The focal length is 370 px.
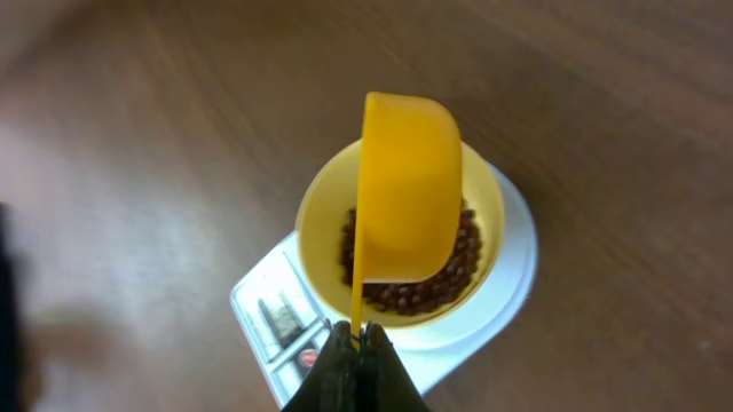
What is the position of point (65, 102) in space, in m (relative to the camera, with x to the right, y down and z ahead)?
(-0.462, -0.160, 0.571)

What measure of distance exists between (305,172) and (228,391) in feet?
0.65

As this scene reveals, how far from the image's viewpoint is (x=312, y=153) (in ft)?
1.18

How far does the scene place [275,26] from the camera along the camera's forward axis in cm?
46.2

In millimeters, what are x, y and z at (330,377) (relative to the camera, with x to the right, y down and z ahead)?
(-6, 30, 65)

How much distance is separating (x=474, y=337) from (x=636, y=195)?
14.9cm

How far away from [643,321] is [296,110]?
0.34 metres

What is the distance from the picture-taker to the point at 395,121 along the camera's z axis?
4.10 inches

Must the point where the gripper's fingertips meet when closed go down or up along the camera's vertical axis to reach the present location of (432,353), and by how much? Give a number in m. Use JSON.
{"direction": "down", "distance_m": 0.057}

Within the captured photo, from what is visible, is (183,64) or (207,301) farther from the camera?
(183,64)

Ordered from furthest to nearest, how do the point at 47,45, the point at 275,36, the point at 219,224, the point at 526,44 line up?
the point at 47,45, the point at 275,36, the point at 219,224, the point at 526,44

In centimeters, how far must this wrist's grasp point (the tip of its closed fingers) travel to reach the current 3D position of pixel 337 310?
11.1

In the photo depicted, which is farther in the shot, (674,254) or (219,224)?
(219,224)

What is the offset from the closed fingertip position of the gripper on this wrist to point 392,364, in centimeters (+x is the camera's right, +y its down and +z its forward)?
(0.6, -0.5, -2.5)

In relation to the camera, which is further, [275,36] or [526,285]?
[275,36]

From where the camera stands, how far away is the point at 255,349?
28.4 cm

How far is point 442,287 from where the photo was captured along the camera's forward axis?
0.22m

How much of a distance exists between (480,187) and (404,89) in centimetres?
17.2

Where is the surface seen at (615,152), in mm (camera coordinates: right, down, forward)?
(182, -38, 266)

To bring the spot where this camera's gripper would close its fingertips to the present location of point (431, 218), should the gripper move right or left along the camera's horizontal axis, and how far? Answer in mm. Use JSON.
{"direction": "right", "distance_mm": 19}

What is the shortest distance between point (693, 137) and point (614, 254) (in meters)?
0.10

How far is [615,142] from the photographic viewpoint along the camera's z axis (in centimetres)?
26.9

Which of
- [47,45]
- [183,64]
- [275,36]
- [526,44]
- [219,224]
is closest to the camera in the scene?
[526,44]

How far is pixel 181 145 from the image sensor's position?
0.43 meters

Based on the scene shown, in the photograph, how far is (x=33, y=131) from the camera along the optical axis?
1.868 ft

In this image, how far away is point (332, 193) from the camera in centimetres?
24.7

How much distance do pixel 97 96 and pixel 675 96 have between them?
2.238 feet
